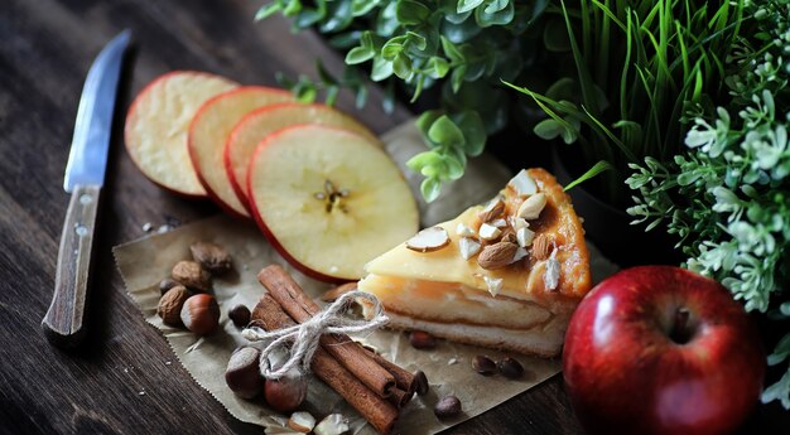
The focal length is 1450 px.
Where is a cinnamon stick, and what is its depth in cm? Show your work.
Location: (327, 341)
Edges: (261, 269), (390, 394)
Size in the image = √((390 - 261)² + (394 - 269)²) = 180 px
Physical size ≈ 7.4 cm
Distance = focal length · physical size / size in the image = 1450 · 7.4 / 180 = 59.6 cm
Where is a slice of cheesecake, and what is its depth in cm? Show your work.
Location: (492, 270)
Edges: (366, 308), (583, 245)
Size in the image = √((583 - 366)² + (308 - 245)²) = 226 px
Physical size ≈ 9.6 cm
Distance = focal length · physical size / size in the image = 1450 · 9.6 / 226 = 61.6 cm
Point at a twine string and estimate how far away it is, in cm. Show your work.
Location: (313, 334)
Edges: (260, 358), (380, 304)
Size in the image = √((380 - 260)² + (358 - 304)²) = 132 px
Physical size ≈ 5.4 cm
Distance = focal length · physical size / size in the image = 1450 · 5.4 / 132 = 59.3 cm
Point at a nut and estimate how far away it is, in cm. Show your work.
Location: (245, 373)
Edges: (244, 347), (246, 397)
Size in the image = √((246 - 244)² + (397 - 347)²) = 50 px
Physical size ≈ 2.0 cm
Distance = focal length · physical size / size in the image = 1450 · 2.0 / 50 = 58.0 cm
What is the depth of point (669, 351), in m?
0.535
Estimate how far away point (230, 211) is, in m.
0.660
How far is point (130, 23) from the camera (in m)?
0.754
